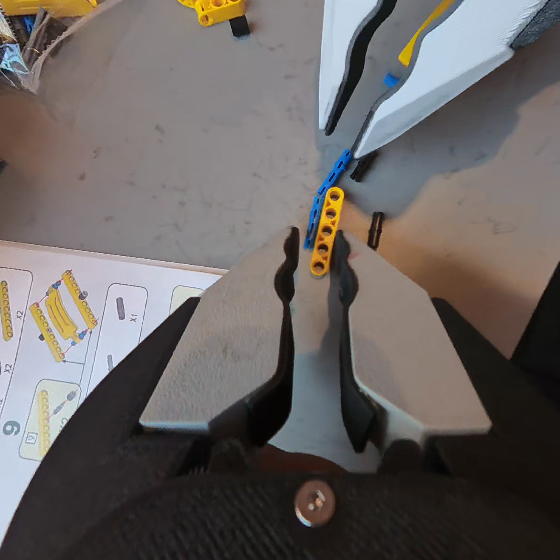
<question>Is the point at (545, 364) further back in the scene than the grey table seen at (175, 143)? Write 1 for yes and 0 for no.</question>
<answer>1</answer>
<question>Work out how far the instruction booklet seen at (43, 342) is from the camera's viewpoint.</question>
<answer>Around 0.169 m.</answer>
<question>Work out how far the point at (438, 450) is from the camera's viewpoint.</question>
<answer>Around 0.059 m.</answer>
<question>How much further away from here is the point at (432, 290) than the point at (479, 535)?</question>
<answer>Around 0.101 m.</answer>
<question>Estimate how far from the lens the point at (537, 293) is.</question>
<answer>Around 0.139 m.</answer>
